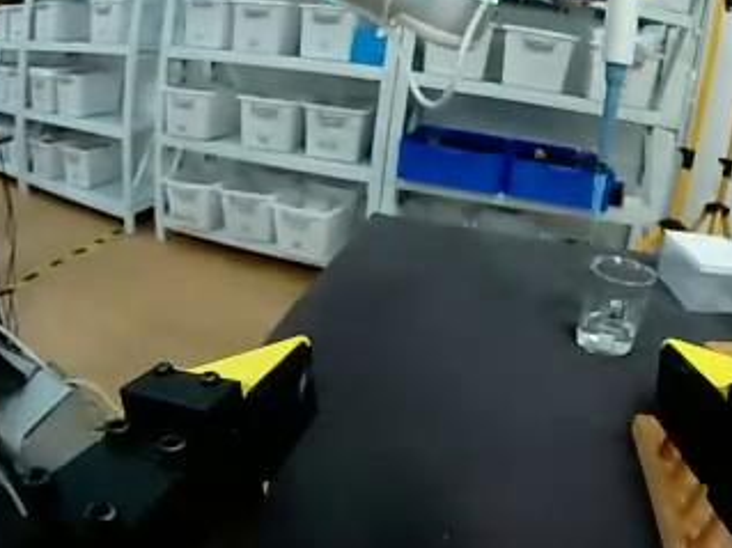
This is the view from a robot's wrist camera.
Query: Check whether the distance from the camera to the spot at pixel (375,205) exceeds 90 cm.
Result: Yes
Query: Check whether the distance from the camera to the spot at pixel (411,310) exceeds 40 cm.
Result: Yes
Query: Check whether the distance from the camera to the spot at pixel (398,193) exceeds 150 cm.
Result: Yes
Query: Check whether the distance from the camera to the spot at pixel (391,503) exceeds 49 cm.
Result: No
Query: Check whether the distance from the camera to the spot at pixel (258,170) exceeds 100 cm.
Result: Yes
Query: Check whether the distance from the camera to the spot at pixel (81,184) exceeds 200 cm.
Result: Yes
